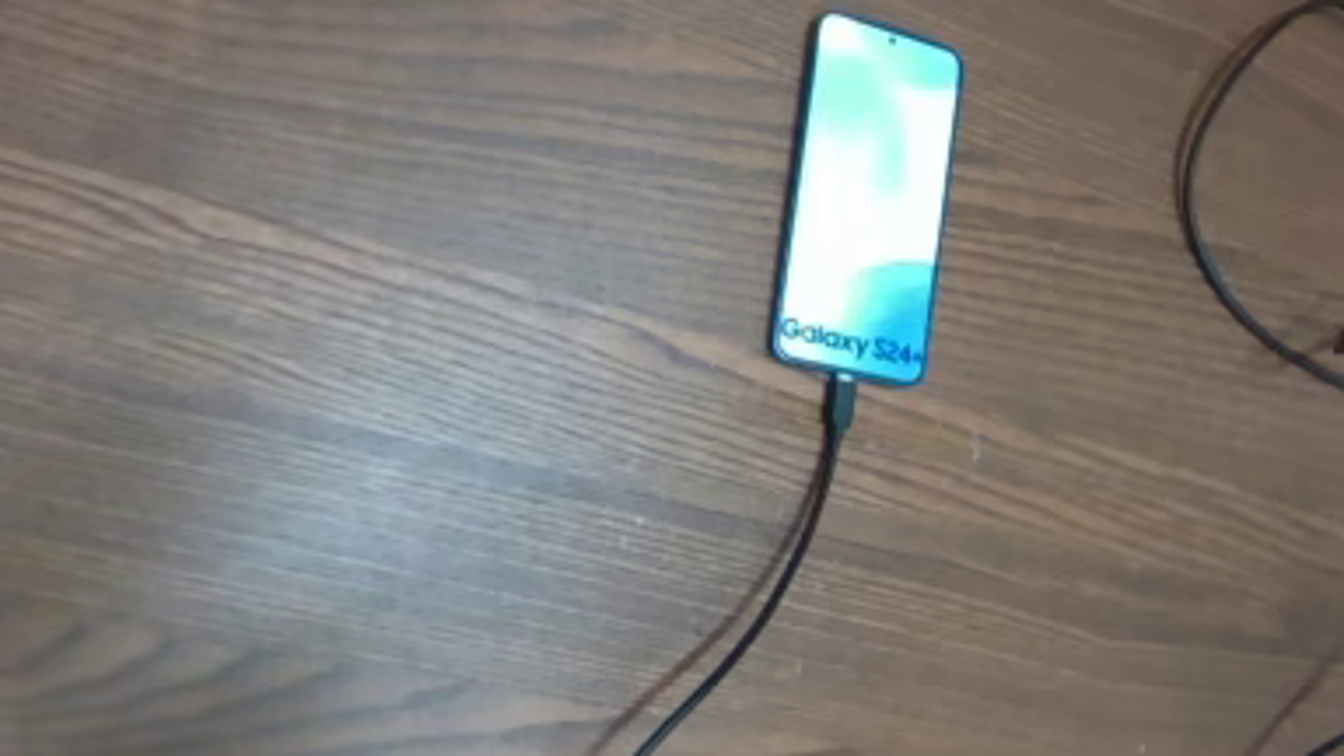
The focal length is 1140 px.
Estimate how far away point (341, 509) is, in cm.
43.8
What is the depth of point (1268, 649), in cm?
58.6
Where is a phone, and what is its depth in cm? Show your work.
Pixel: (859, 285)
Endpoints: (846, 374), (889, 30)
Size in the image = √((889 - 846)² + (374 - 30)²) = 347 px
Actual size ≈ 15.5 cm
Distance from the camera = focal length · actual size / size in the image = 1140 · 15.5 / 347 = 50.9 cm
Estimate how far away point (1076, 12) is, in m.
0.55
